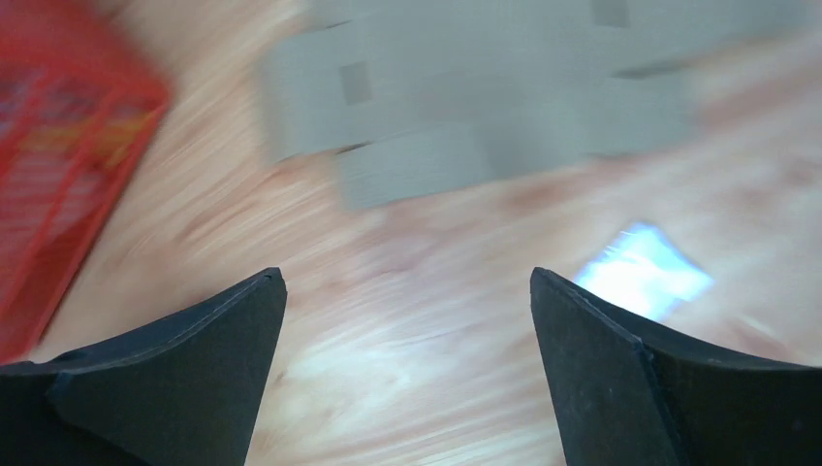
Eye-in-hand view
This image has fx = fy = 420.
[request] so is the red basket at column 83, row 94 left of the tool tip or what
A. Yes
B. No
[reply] A
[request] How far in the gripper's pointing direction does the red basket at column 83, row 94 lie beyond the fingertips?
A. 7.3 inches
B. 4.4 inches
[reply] A
